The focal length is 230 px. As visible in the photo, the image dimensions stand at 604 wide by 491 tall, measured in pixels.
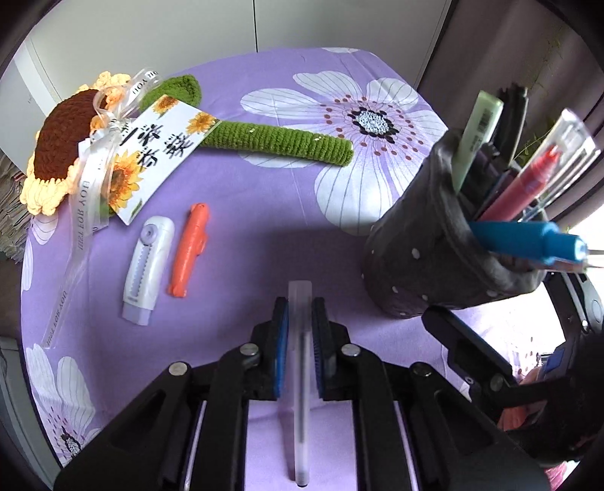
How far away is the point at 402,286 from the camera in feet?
0.328

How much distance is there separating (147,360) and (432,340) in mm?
199

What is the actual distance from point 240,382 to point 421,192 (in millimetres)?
85

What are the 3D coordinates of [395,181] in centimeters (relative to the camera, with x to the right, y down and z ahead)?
(7.8, -5.4, 17.8)

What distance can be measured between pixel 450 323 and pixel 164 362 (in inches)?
6.53

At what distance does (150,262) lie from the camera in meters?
0.131

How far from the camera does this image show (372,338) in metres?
0.135

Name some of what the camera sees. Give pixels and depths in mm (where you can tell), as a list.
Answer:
- crochet sunflower (60,147)
- clear frosted pen (301,416)
- purple flowered cloth (264,211): 163 mm
- grey-and-white dotted pen holder (416,272): 85 mm
- white correction tape (148,269): 129 mm

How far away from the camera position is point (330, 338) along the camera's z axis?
0.085 m

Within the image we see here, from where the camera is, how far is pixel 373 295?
0.137m

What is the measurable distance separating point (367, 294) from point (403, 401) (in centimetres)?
8.8

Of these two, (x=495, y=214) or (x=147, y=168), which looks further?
(x=147, y=168)

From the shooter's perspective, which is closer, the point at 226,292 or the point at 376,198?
the point at 226,292

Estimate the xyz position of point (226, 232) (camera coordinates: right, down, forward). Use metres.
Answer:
(-0.052, -0.009, 0.156)

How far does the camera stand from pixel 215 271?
0.145 metres

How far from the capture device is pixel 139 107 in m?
0.161

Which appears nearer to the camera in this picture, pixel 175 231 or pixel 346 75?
pixel 175 231

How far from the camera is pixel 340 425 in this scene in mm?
113
